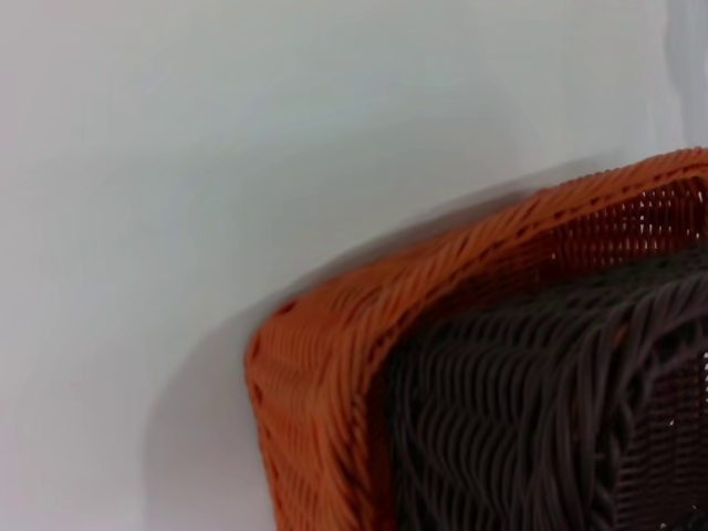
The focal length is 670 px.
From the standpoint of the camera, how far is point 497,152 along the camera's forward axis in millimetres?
376

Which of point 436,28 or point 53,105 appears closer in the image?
point 53,105

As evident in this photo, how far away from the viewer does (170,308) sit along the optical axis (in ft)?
0.869

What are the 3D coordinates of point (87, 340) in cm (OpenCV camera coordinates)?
(-9.9, 2.7, 24.5)

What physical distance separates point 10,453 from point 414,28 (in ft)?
0.799

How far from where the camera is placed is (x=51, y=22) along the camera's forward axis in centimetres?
21.4

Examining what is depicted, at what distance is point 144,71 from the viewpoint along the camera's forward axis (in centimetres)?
23.7

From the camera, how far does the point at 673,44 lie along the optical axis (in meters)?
0.473

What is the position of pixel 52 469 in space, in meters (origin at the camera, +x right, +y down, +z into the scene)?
(-0.113, 0.074, 0.247)

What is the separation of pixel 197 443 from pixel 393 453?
0.096m

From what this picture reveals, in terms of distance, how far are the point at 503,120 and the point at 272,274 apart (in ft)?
0.546

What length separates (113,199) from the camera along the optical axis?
0.240 m

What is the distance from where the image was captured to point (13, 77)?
21.1cm

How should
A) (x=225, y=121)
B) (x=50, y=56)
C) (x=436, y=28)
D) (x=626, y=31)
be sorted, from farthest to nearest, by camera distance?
(x=626, y=31)
(x=436, y=28)
(x=225, y=121)
(x=50, y=56)

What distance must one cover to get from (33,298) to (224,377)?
0.087 metres

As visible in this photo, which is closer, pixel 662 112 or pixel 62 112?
pixel 62 112

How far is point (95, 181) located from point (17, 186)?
25mm

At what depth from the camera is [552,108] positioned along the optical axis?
0.401m

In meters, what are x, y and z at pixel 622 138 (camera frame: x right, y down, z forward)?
(0.177, -0.087, 0.459)

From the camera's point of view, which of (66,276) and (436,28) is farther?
(436,28)

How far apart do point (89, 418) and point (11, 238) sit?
74mm

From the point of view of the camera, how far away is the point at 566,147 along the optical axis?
0.419 m

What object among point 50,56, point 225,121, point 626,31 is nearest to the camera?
point 50,56
